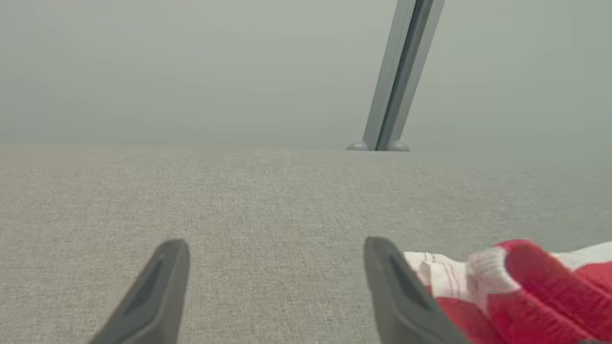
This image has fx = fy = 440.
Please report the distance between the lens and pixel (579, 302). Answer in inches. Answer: ~7.5 in
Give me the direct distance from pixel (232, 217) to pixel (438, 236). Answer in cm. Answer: ~13.9 cm
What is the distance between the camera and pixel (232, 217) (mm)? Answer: ~289 mm
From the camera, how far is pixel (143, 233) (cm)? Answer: ~26.0 cm
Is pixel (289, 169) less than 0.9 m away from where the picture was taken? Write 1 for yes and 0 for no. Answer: 1
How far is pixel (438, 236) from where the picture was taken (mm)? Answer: ~300 mm
